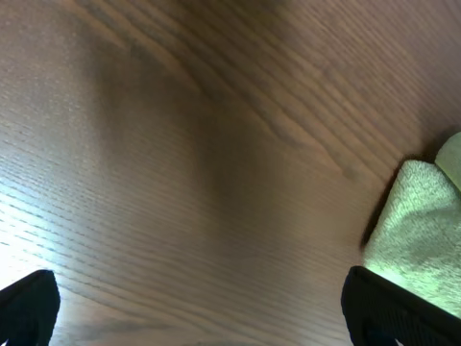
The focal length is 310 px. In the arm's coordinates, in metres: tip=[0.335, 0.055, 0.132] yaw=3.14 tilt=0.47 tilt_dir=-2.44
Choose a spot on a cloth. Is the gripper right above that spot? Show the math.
Cloth: at (432, 250)
Going straight down, the gripper lands at: (122, 190)
Error right in the picture: about 0.258 m
Error up in the picture: about -0.061 m
Picture right, in the arm's axes = (cos(yaw), sin(yaw)) = (cos(3.14), sin(3.14)) = (-1.000, 0.002)
Picture up, in the arm's axes = (-sin(yaw), cos(yaw)) = (-0.002, -1.000)
Move = error right * picture right + error up * picture up = 0.258 * (-1.000, 0.002) + (-0.061) * (-0.002, -1.000) = (-0.258, 0.062) m
Goal = tip + move = (0.335, 0.055) + (-0.258, 0.062) = (0.077, 0.117) m
Distance to move = sqrt((-0.258)^2 + 0.062^2) = 0.265 m
Lined up (within 0.02 m)? 0.265 >= 0.02, so no
